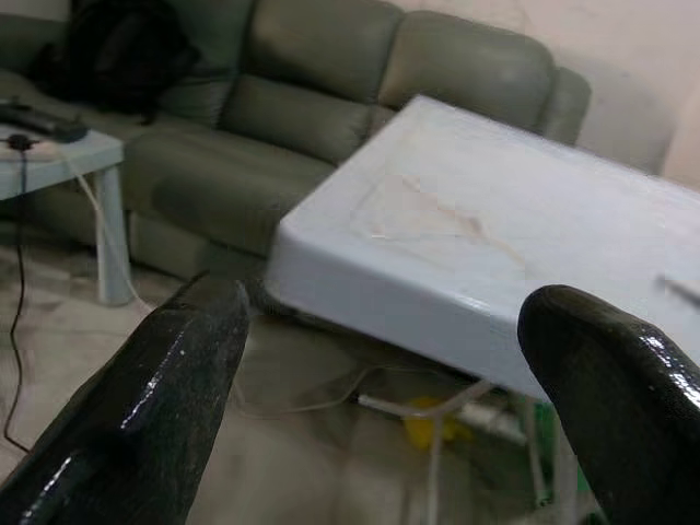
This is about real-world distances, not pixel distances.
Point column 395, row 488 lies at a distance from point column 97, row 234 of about 911 mm.
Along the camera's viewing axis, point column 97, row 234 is 1072 mm out.
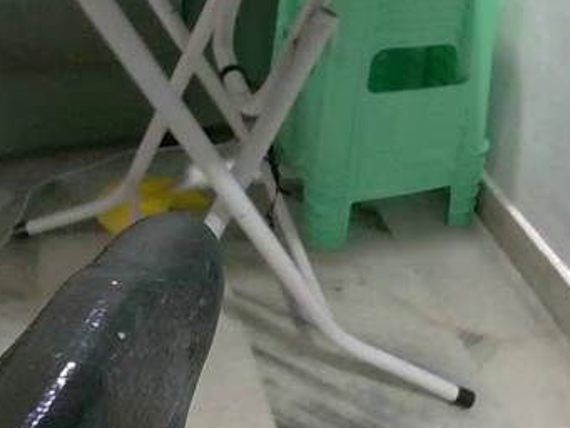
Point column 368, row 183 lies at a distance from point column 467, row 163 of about 188 mm.
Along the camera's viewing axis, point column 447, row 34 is 1035 mm out.
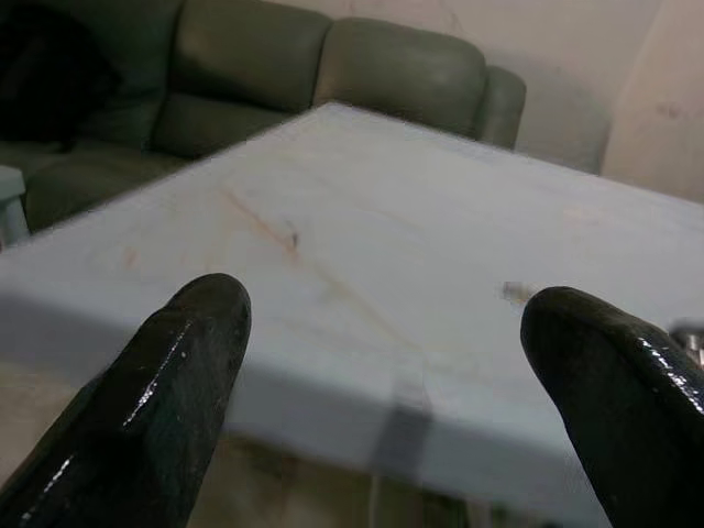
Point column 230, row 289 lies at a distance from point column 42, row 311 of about 147 mm.
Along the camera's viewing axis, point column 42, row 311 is 191 mm out.
